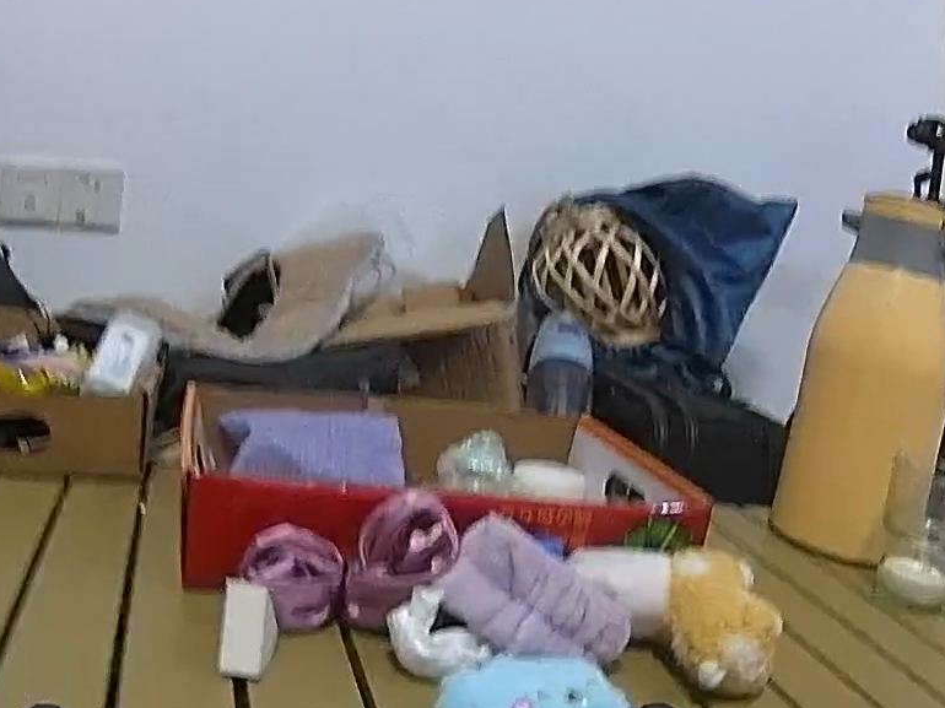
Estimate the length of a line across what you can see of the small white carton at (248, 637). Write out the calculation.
True size ≈ 4.5 cm
Edges: (245, 680), (253, 583)
Size in the image = sqrt((253 - 245)^2 + (680 - 583)^2) = 97 px
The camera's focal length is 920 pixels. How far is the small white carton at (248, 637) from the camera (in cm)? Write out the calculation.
Depth = focal length * true size / size in the image = 920 * 4.5 / 97 = 42.7 cm
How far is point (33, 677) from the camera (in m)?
0.397
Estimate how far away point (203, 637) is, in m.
0.455
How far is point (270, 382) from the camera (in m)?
0.763
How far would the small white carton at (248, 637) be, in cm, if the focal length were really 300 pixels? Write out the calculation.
Depth = focal length * true size / size in the image = 300 * 4.5 / 97 = 13.9 cm
